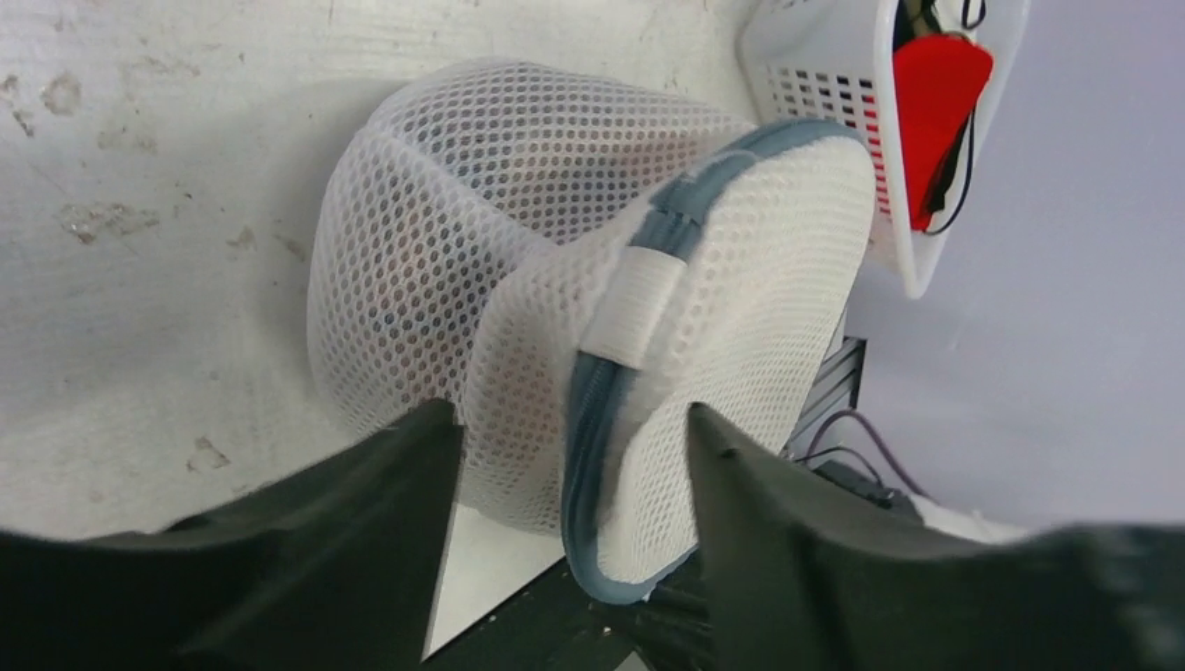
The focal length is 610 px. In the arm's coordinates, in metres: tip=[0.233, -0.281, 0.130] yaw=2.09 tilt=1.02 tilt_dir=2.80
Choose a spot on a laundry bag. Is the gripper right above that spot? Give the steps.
Laundry bag: at (507, 178)
Going straight down, the gripper lands at: (568, 411)
Error right in the picture ~ 0.012 m (measured in the arm's xy plane; from this camera angle, the point appears left of the landing spot)
Error up in the picture ~ 0.055 m
Picture right, in the arm's axes = (cos(yaw), sin(yaw)) = (cos(2.09), sin(2.09)) = (-0.496, 0.868)
Picture up, in the arm's axes = (-sin(yaw), cos(yaw)) = (-0.868, -0.496)
Move = error right * picture right + error up * picture up = 0.012 * (-0.496, 0.868) + 0.055 * (-0.868, -0.496) = (-0.054, -0.017) m
Goal = tip + move = (0.233, -0.281) + (-0.054, -0.017) = (0.179, -0.298) m
Distance to move = sqrt((-0.054)**2 + (-0.017)**2) = 0.057 m
Lined up (within 0.02 m)? 0.057 >= 0.02, so no
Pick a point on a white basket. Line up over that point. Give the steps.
White basket: at (816, 42)
Going straight down, the gripper lands at: (568, 411)
Error right in the picture ~ 0.265 m
Error up in the picture ~ 0.124 m
Picture right, in the arm's axes = (cos(yaw), sin(yaw)) = (cos(2.09), sin(2.09)) = (-0.496, 0.868)
Picture up, in the arm's axes = (-sin(yaw), cos(yaw)) = (-0.868, -0.496)
Move = error right * picture right + error up * picture up = 0.265 * (-0.496, 0.868) + 0.124 * (-0.868, -0.496) = (-0.239, 0.169) m
Goal = tip + move = (0.233, -0.281) + (-0.239, 0.169) = (-0.006, -0.112) m
Distance to move = sqrt((-0.239)**2 + 0.169**2) = 0.293 m
Lined up before moving (within 0.02 m)? 0.293 >= 0.02, so no
